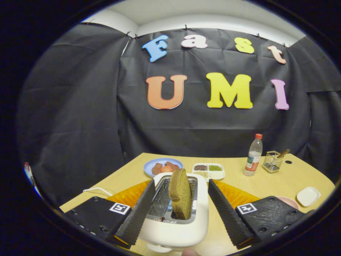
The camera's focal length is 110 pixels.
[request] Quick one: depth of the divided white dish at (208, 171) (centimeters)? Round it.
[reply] 50 cm.
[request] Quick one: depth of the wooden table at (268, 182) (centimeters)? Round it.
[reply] 30 cm.
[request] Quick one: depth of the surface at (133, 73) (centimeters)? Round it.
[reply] 80 cm.
